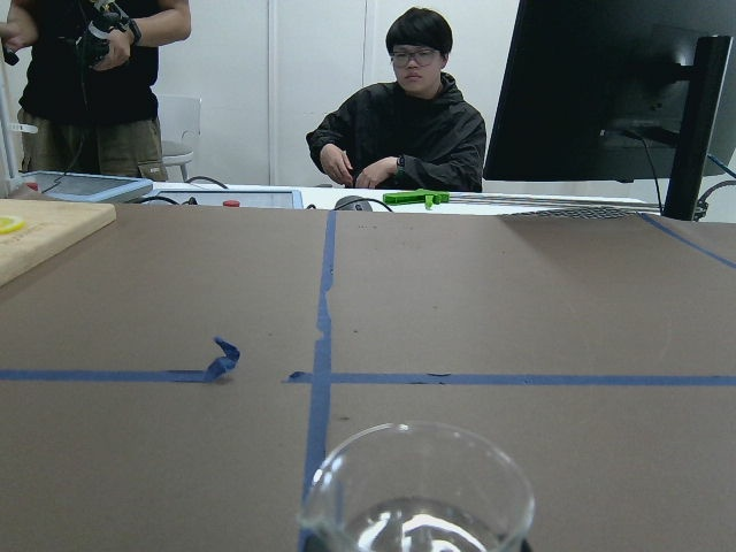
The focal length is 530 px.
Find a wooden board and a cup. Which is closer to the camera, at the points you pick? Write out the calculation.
Wooden board: pixel (58, 224), depth ≈ 48.6 cm
Cup: pixel (415, 485), depth ≈ 20.6 cm
Depths: 20.6 < 48.6
Closer to the camera: cup
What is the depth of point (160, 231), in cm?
54.3
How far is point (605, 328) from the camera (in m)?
0.375
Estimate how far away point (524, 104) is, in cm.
68.7
